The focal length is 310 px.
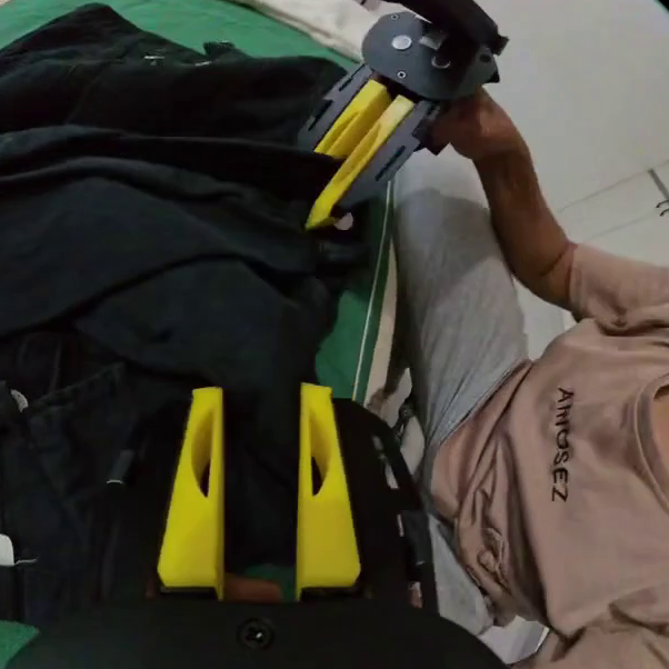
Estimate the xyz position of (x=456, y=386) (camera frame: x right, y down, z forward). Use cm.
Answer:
(11.6, 4.5, 28.7)

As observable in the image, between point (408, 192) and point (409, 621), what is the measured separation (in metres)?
0.335

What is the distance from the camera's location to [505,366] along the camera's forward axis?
0.274 meters

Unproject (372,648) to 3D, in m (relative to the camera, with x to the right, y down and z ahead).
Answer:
(0.010, 0.053, 0.037)

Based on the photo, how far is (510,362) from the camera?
27.5cm

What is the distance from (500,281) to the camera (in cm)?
29.7

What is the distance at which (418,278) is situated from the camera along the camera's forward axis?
0.315m

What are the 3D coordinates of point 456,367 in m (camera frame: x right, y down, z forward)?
(0.117, 0.027, 0.291)

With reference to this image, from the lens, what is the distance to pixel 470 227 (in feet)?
0.985

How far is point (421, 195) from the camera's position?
0.304 m

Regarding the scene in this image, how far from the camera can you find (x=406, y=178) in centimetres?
30.8

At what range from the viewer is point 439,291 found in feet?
1.002

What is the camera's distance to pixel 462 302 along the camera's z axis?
0.977 feet
